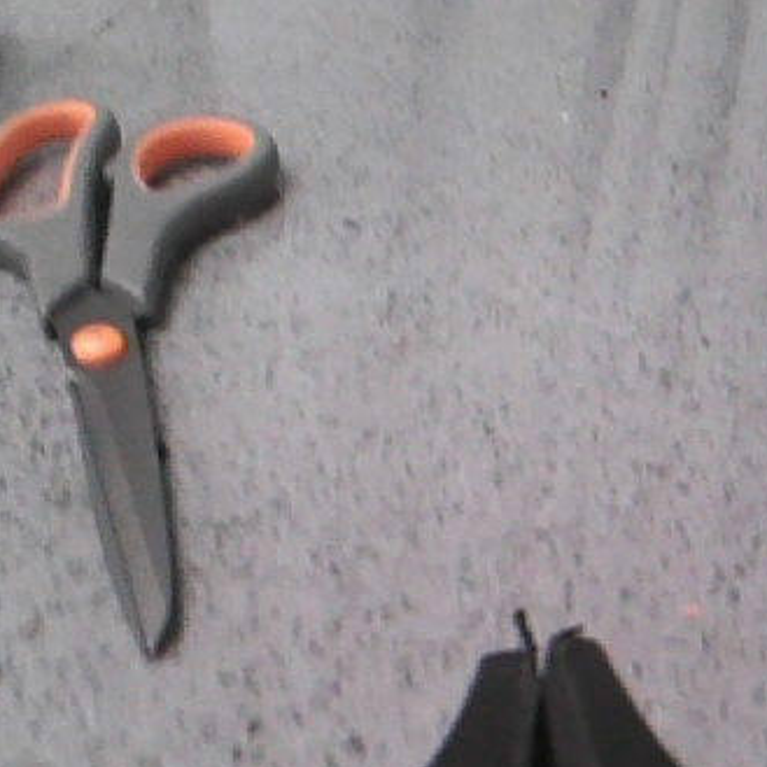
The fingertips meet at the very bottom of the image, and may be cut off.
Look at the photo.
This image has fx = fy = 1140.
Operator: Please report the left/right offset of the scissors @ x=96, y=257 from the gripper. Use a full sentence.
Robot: The TCP must translate sideways to align with the scissors @ x=96, y=257, by 102 millimetres left.
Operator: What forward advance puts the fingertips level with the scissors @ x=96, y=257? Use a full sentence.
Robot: In the pointing direction, the distance still to close between the jaws and the scissors @ x=96, y=257 is 164 millimetres.
